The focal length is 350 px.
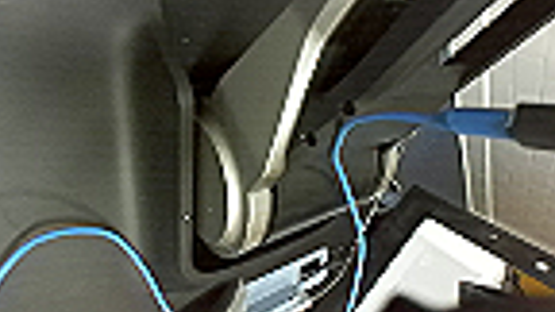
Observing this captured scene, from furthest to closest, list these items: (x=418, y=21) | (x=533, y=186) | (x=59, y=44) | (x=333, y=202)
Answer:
(x=533, y=186), (x=333, y=202), (x=59, y=44), (x=418, y=21)

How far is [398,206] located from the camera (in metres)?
1.00

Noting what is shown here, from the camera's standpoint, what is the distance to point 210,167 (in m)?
0.24

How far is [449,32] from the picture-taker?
0.14 meters

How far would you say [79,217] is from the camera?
24.8 cm

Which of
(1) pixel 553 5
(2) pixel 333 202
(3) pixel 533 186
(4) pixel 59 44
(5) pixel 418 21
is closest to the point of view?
(5) pixel 418 21

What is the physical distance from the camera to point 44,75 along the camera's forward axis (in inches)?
8.47

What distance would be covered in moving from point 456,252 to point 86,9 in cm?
93.5

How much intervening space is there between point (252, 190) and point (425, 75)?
0.13 m

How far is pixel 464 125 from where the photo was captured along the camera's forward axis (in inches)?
4.47

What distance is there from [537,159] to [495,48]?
1.37 metres

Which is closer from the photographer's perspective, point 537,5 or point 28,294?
point 537,5

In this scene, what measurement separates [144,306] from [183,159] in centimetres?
15.1

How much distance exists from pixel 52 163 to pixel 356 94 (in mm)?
200

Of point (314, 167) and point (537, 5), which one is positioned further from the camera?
point (314, 167)

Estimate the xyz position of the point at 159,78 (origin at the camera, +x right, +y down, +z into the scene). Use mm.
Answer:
(-80, -53, 237)

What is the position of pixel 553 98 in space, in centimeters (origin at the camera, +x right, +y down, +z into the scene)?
(83.0, -17.4, 103.1)

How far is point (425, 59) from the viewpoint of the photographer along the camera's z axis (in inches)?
6.27

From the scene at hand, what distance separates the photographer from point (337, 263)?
1.536 feet

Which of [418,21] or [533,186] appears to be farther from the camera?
[533,186]

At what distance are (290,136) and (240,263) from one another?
0.17 meters

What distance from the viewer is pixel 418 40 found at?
149mm

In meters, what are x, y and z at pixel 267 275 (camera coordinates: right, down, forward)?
(-0.011, 0.137, 0.394)
